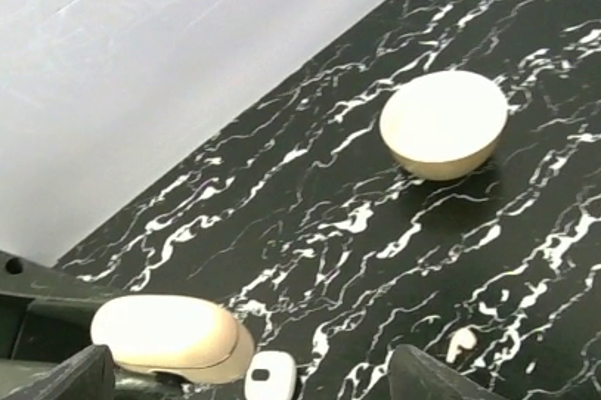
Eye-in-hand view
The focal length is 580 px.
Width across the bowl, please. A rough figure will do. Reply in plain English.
The physical width of the bowl comes out to 11 cm.

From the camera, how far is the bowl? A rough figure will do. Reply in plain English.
The bowl has a depth from the camera of 58 cm.

